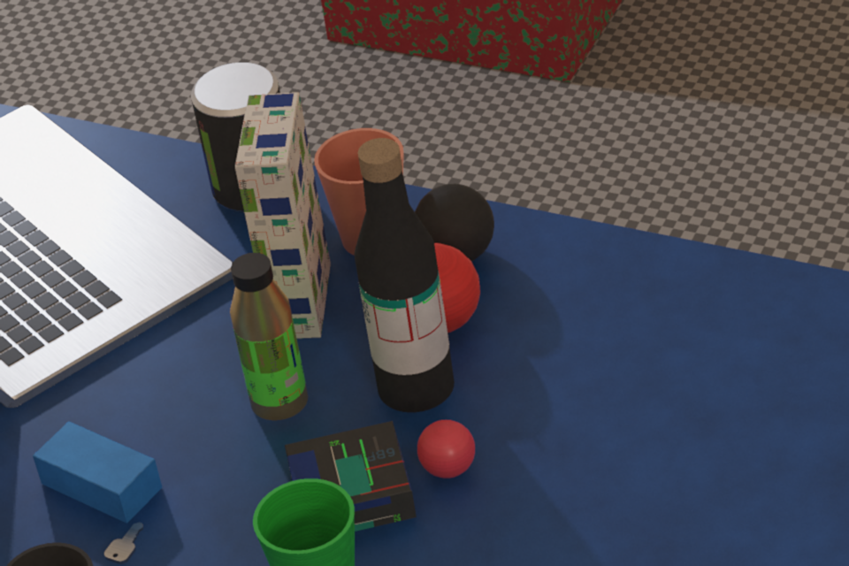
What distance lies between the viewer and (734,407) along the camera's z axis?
1742 millimetres

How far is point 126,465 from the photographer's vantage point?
172.4 cm

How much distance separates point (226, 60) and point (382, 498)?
5.816 feet

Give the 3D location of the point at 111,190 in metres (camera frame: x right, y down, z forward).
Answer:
(-0.271, -0.080, 2.012)

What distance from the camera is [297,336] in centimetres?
185.5

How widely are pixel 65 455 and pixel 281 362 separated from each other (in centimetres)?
17.6

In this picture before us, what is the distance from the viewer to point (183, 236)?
6.405 ft

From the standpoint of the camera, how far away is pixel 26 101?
334.1 centimetres

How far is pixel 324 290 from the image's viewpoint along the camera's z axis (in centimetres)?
188.1

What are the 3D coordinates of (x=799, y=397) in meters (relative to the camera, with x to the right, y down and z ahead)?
(0.282, 0.086, 1.742)

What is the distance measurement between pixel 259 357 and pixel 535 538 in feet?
0.83

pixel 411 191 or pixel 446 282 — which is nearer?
pixel 446 282

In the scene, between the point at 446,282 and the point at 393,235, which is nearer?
the point at 393,235

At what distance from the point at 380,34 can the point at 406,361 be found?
1.63 meters

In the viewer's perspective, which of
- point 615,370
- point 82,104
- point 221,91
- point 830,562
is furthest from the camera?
point 82,104

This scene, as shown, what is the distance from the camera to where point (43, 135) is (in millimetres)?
2084

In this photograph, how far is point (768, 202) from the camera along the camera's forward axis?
9.786 feet
